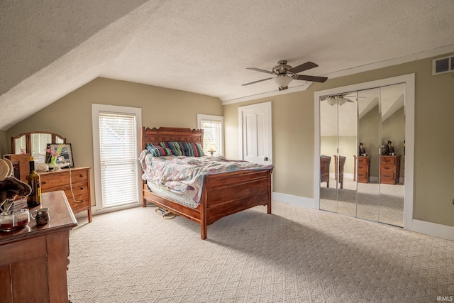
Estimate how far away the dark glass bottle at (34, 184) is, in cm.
158.1
